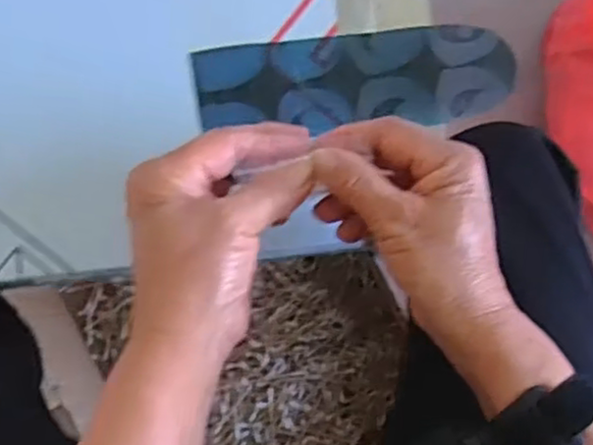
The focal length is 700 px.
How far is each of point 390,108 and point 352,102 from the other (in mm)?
23

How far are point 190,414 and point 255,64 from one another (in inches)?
8.90

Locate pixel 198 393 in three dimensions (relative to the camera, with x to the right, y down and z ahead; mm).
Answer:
(-43, 78, 318)

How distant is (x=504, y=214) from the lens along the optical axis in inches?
18.62

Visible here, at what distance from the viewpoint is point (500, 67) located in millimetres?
431

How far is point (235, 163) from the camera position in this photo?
0.352 meters

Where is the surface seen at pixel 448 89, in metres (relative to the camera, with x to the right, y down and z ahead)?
(0.095, -0.081, 0.436)

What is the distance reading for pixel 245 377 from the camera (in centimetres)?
77.1

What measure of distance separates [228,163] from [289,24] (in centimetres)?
13.7

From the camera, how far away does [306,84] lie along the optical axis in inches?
17.42

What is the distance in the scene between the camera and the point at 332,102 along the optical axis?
17.21 inches

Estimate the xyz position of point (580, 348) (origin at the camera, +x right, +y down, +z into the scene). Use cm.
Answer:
(18.8, 8.3, 43.3)

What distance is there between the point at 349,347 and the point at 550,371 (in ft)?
1.668

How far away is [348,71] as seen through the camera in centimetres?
44.0

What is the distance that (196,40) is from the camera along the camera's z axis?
451mm

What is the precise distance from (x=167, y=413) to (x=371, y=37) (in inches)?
10.15

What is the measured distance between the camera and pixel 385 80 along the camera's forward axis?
43.7 cm

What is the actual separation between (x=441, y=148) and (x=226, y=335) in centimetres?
13.5
